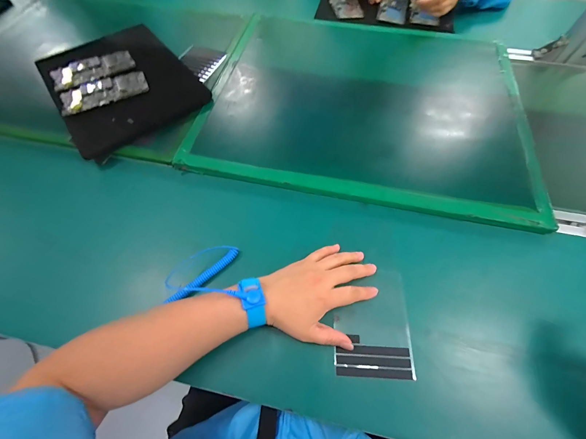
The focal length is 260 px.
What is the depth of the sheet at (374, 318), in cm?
34.3
